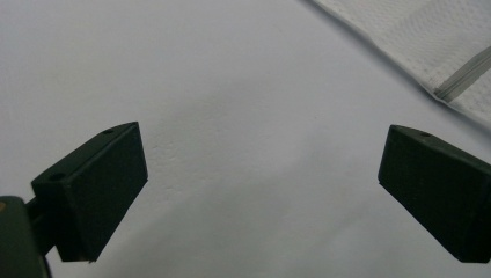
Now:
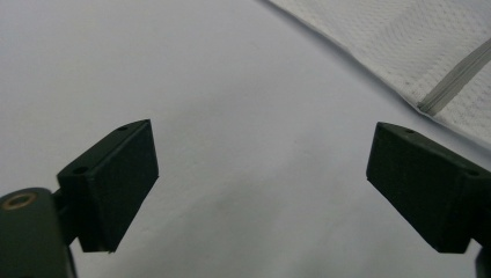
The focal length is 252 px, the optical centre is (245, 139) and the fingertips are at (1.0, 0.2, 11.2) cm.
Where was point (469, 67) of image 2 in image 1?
[485, 60]
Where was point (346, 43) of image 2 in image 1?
[367, 30]
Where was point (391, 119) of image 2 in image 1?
[407, 106]
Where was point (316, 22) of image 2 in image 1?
[338, 9]
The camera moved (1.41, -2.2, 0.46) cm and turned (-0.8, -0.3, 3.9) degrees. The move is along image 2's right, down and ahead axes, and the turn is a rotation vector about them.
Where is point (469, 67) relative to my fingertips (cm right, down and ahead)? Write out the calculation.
Match in image 1: (485, 60)
Lens distortion: small
Corrected for the turn = (485, 60) rotated by (0.8, 0.3, -3.9) degrees = (483, 39)
Disparity in y = 39 − 67 = -28 px
Pixels from centre = 39 − 139 = -100 px
Depth = (focal length × move down − pixels from centre × move ahead) ÷ disparity = (252 × (-2.2) − (-100) × 0.46) ÷ (-28) = (-554.4 − (-46)) ÷ (-28) = -508.4 ÷ (-28) = 18.2 cm
Right of the camera = (x − centre x) × depth ÷ focal length = (469 − 245) × 18.2 ÷ 252 = 16.2 cm
Down from the camera = (y − centre y) × depth ÷ focal length = (67 − 139) × 18.2 ÷ 252 = -5.2 cm
From the fingertips = (right, down, depth) − fingertips = (16.2, -5.2, 18.2) − (1.0, 0.2, 11.2) = (15.2, -5.4, 7.0) cm
Would closing now pinch that exact spot? no
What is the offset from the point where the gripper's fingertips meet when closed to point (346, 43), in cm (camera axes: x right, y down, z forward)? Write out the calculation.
Match in image 1: (367, 30)
Lens distortion: small
Corrected for the turn = (367, 30) rotated by (0.8, 0.3, -3.9) degrees = (362, 17)
Disparity in y = 17 − 43 = -26 px
Pixels from centre = 17 − 139 = -122 px
Depth = (focal length × move down − pixels from centre × move ahead) ÷ disparity = (252 × (-2.2) − (-122) × 0.46) ÷ (-26) = (-554.4 − (-56.12)) ÷ (-26) = -498.28 ÷ (-26) = 19.2 cm
Right of the camera = (x − centre x) × depth ÷ focal length = (346 − 245) × 19.2 ÷ 252 = 7.7 cm
Down from the camera = (y − centre y) × depth ÷ focal length = (43 − 139) × 19.2 ÷ 252 = -7.3 cm
From the fingertips = (right, down, depth) − fingertips = (7.7, -7.3, 19.2) − (1.0, 0.2, 11.2) = (6.7, -7.5, 8.0) cm
Would closing now pinch that exact spot? no
